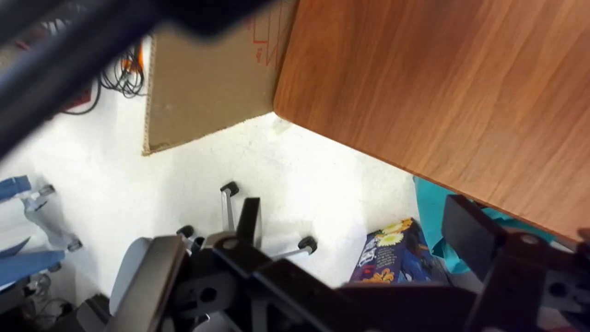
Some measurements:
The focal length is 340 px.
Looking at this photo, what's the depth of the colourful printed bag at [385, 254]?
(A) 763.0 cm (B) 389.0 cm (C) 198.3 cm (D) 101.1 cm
(D) 101.1 cm
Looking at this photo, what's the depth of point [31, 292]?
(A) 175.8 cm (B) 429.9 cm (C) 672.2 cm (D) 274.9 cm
(D) 274.9 cm
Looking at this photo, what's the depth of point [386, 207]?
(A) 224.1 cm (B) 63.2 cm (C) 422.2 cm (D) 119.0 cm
(D) 119.0 cm
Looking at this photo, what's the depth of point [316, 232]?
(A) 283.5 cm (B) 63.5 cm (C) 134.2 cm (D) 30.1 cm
(C) 134.2 cm
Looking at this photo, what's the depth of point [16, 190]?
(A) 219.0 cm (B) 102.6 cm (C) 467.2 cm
(A) 219.0 cm
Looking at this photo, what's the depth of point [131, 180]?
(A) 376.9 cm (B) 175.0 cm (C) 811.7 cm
(B) 175.0 cm
